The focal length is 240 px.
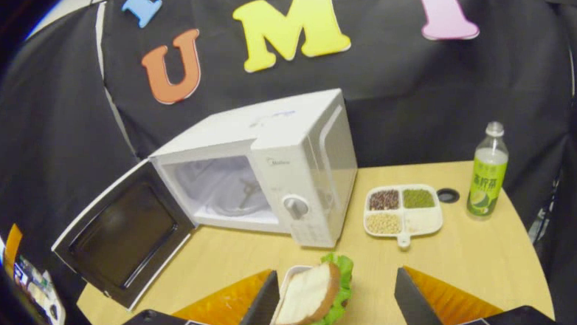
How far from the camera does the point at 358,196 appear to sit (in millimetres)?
534

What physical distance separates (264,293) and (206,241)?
20.05 inches

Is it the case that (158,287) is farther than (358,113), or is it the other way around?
(358,113)

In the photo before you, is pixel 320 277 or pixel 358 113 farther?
pixel 358 113

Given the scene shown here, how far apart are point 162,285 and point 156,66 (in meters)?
0.842

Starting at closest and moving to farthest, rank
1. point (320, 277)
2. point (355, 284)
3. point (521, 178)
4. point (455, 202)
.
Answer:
1. point (320, 277)
2. point (355, 284)
3. point (455, 202)
4. point (521, 178)

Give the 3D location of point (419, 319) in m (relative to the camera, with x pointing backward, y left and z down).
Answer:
(-0.074, -0.058, 0.083)

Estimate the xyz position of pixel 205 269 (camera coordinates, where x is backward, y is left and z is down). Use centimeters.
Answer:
(-45.7, 19.8, 26.3)

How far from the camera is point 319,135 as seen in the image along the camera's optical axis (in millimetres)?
376

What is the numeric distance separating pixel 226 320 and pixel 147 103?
101.0 centimetres

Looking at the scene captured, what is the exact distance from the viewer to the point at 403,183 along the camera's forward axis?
20.48 inches

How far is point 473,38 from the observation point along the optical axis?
386 mm

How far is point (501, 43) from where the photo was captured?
13.69 inches

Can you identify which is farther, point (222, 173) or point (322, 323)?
point (222, 173)

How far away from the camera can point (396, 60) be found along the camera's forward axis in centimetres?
51.3

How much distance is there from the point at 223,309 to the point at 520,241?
0.468m

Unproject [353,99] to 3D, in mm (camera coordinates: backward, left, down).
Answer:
(-615, -173, -202)

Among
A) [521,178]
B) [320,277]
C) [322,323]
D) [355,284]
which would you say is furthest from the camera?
[521,178]

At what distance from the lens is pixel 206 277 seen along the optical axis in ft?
1.416

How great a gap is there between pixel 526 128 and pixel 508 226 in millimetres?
410

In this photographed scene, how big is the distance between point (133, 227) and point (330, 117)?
535mm

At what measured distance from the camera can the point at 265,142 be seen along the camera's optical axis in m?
0.332

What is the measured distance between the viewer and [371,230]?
40.7 cm
